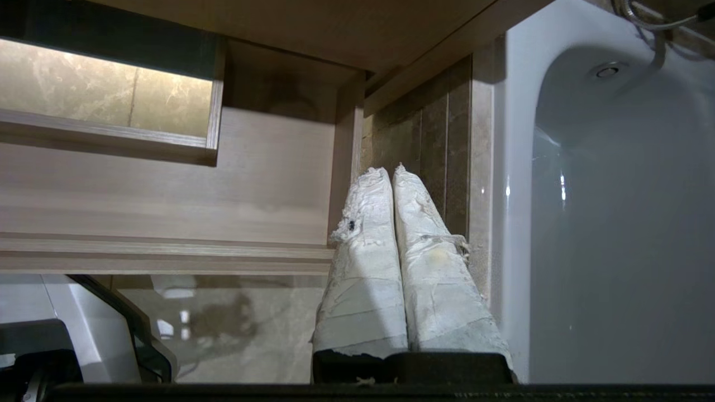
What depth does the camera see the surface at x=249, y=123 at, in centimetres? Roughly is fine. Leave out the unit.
66
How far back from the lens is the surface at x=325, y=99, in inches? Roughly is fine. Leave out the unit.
28
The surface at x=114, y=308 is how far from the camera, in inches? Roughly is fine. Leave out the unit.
26
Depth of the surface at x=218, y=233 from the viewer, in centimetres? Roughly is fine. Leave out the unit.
62
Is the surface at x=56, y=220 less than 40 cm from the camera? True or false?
false
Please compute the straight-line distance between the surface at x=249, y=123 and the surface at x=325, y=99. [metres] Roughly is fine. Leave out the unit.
0.16
